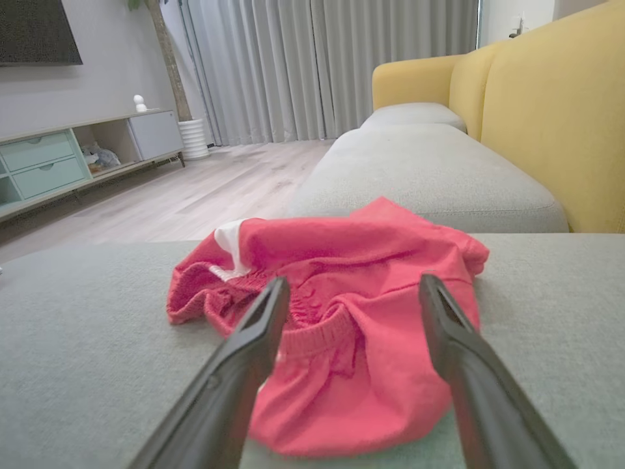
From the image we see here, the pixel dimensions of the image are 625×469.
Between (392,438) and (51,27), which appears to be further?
(51,27)

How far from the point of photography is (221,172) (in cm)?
273.0

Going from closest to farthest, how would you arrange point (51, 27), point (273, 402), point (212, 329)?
point (273, 402)
point (212, 329)
point (51, 27)

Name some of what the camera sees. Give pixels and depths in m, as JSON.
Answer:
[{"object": "garment", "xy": [356, 250], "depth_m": 0.223}]

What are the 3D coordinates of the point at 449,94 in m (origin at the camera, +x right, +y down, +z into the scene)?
(1.045, -1.072, 2.424)

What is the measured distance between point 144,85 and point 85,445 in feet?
11.654

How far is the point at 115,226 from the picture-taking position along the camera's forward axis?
72.16 inches

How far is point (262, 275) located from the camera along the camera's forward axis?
26.8 centimetres

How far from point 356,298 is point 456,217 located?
0.431 metres

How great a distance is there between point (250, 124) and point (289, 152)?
0.991 meters

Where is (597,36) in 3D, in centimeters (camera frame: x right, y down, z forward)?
(50.9, -36.0, 52.9)

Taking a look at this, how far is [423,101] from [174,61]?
226.7cm

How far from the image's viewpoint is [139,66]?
309.6 cm

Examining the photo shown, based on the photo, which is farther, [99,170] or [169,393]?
[99,170]

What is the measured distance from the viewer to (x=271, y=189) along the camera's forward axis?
208.8 centimetres

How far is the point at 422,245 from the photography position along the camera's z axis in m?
0.198

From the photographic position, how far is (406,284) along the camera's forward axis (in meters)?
0.187

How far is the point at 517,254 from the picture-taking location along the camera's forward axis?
32.2cm
